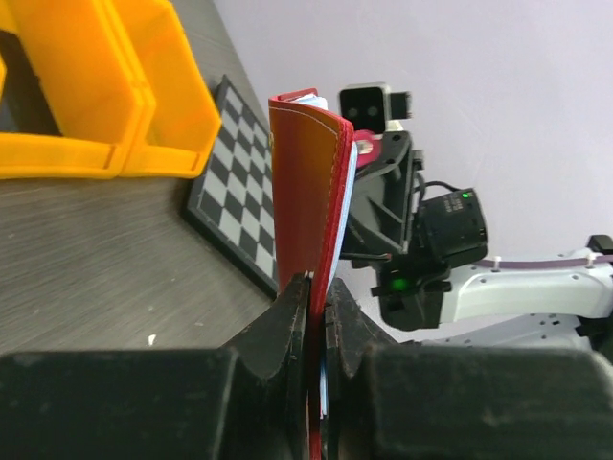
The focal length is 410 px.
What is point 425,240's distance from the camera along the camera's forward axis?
38.2 centimetres

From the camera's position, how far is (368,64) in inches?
30.23

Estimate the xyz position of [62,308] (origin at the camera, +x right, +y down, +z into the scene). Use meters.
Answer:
(-0.169, 0.054, 0.292)

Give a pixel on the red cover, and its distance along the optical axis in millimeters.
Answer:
(303, 181), 131 millimeters

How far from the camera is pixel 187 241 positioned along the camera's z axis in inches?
17.47

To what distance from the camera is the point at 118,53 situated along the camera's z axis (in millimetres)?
325

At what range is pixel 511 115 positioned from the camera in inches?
28.53

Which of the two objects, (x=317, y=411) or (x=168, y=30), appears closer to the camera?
(x=317, y=411)

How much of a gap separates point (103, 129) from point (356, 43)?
56.8cm

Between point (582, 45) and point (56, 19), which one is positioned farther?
point (582, 45)

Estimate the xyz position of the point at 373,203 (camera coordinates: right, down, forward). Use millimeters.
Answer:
(46, -18, 281)

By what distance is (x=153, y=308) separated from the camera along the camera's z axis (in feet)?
1.200

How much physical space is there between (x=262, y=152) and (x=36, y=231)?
0.413 m

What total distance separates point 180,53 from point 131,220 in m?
0.186

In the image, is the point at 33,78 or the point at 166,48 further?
the point at 166,48

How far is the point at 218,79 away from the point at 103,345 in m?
0.506

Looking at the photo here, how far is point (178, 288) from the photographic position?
403 millimetres

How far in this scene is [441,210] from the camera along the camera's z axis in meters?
0.376
